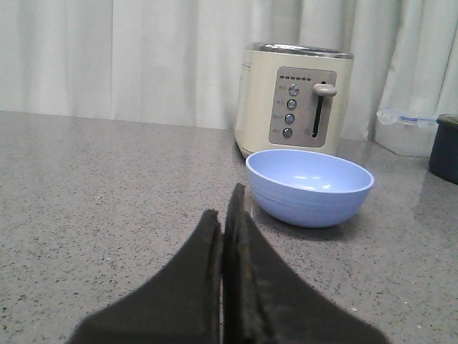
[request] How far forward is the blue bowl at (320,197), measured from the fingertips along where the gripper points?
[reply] Around 0.186 metres.
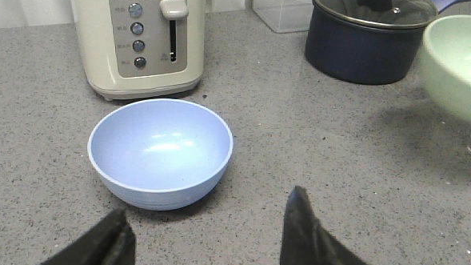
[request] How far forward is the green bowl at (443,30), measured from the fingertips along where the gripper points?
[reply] Around 0.308 metres.
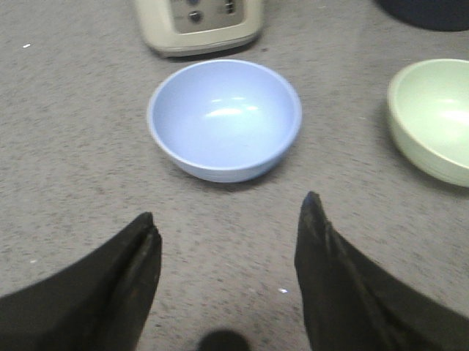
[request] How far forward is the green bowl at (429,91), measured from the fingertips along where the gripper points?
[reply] Around 0.260 metres.
